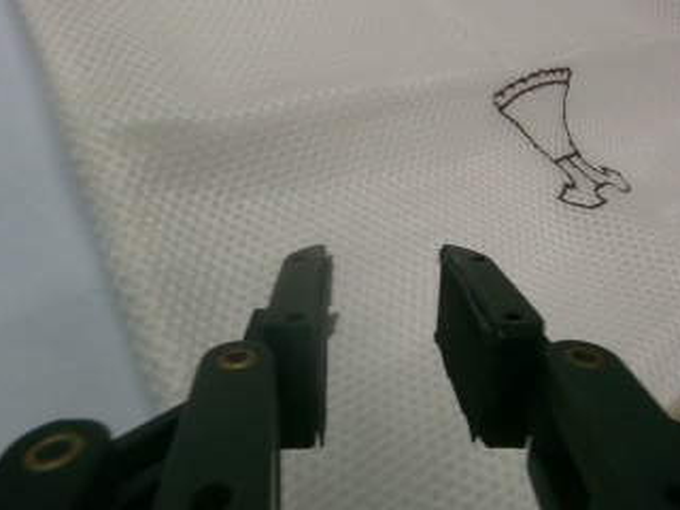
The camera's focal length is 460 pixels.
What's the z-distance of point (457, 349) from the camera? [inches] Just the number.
3.3
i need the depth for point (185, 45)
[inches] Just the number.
7.5
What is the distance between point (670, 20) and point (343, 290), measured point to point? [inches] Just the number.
12.6
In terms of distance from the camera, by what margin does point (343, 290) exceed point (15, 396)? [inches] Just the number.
1.3
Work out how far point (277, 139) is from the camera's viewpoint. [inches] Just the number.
6.5
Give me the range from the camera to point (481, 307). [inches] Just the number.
3.0
